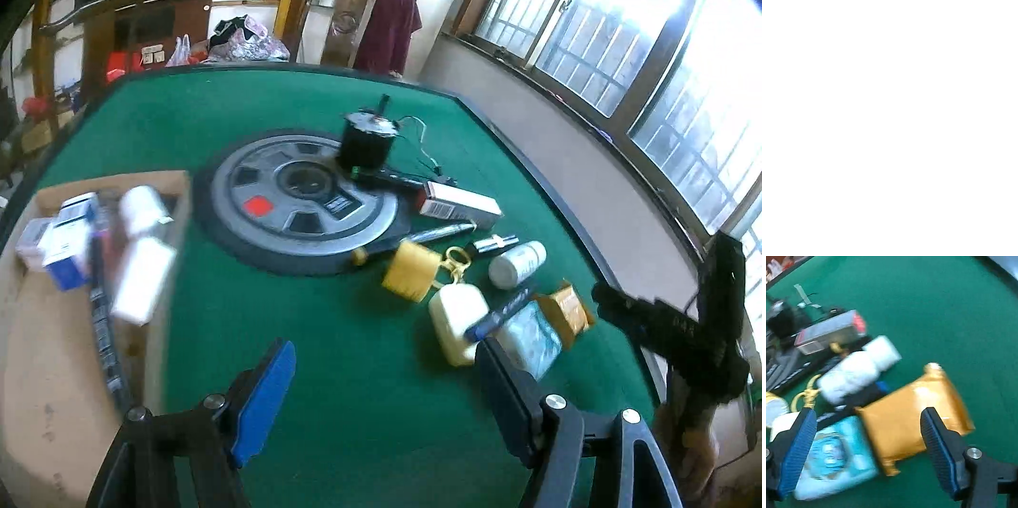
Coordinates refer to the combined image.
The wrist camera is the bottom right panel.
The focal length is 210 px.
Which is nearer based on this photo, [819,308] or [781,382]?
[781,382]

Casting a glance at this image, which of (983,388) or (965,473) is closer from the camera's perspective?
(965,473)

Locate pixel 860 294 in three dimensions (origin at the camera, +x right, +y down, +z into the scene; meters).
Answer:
(-0.047, -0.134, 0.300)

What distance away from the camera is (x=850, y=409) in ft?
0.593

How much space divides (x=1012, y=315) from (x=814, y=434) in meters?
0.200

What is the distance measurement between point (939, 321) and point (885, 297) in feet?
0.314

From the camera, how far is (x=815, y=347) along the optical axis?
10.16 inches

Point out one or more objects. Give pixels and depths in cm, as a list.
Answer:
- orange packet [911,417]: 14.6 cm
- light blue packet [836,455]: 15.7 cm

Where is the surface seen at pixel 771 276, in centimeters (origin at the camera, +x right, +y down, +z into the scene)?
(-129.2, -113.9, 180.0)

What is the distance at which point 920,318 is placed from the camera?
0.227m

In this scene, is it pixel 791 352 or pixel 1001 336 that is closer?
pixel 1001 336

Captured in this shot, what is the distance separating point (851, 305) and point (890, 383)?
161 millimetres

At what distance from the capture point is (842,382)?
0.185 meters

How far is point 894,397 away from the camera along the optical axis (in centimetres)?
15.7

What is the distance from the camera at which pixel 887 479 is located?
0.517 ft

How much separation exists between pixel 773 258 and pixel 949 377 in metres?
2.316

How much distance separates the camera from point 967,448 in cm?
8.2

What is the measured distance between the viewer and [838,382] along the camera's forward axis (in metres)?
0.185
